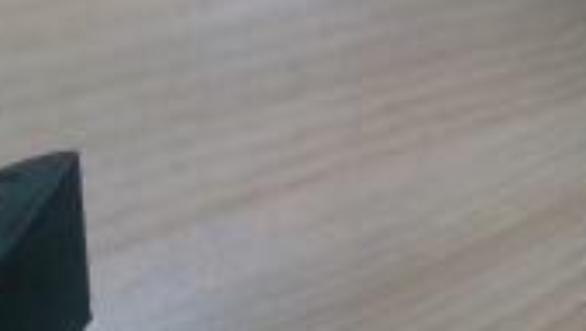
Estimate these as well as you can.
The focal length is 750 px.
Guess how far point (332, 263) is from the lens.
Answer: Approx. 15.9 centimeters
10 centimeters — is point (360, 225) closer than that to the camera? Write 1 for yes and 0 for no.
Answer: 0
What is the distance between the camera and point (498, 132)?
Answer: Approx. 19.1 centimeters
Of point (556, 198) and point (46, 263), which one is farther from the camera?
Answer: Point (556, 198)
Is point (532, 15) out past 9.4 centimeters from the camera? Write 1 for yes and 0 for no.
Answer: 1
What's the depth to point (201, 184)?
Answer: Approx. 16.1 centimeters
